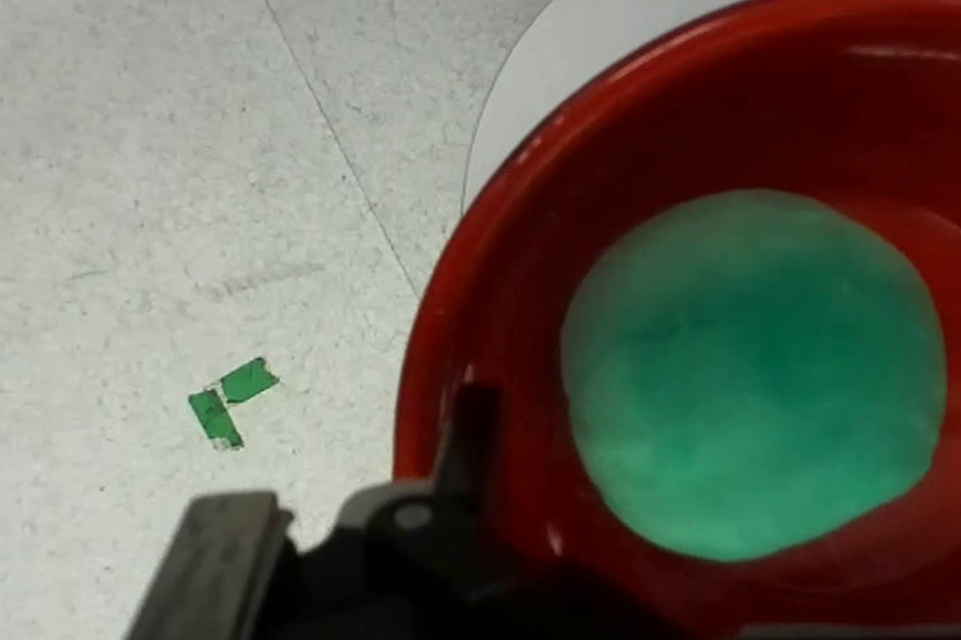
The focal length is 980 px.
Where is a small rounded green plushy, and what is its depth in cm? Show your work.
Pixel: (755, 365)
Endpoints: (572, 432), (933, 307)
Apparent span = sqrt((933 - 572)^2 + (432 - 307)^2) = 382 px
Real span ≈ 6.1 cm
Distance from the camera = focal length * real span / apparent span = 980 * 6.1 / 382 = 15.6 cm
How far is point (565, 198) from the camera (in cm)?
15.8
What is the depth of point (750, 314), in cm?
15.0
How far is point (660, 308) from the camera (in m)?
0.155
